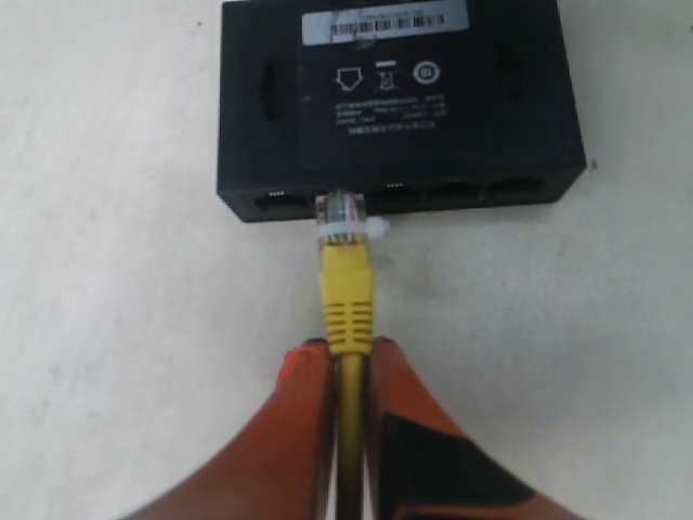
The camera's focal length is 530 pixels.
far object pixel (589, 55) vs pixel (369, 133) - pixel (589, 55)
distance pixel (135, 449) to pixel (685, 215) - 14 centimeters
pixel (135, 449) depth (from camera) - 12 centimeters
